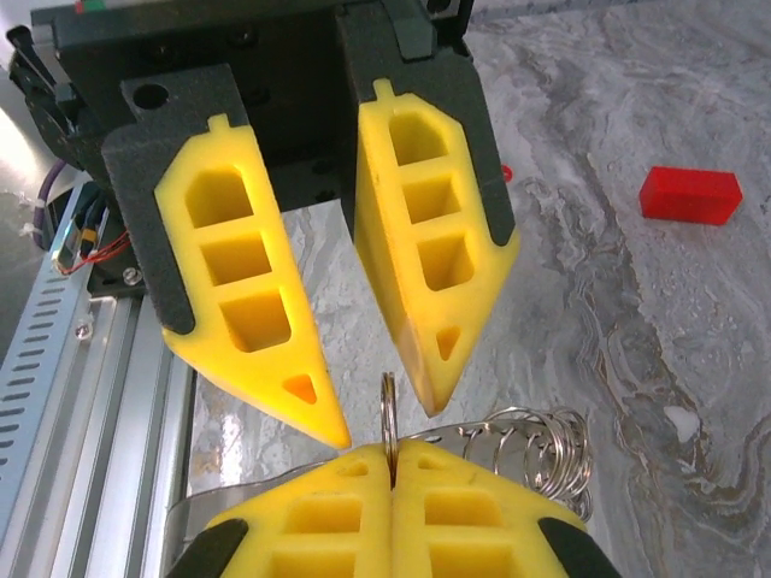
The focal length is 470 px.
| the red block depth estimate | 14 inches |
